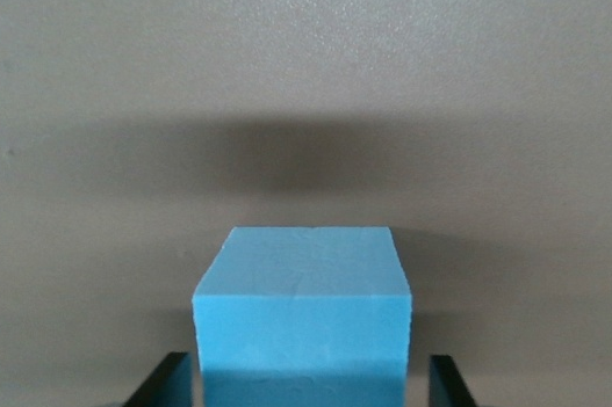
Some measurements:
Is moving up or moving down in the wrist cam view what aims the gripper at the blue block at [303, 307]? up
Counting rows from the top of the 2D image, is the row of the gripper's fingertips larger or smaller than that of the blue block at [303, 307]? larger
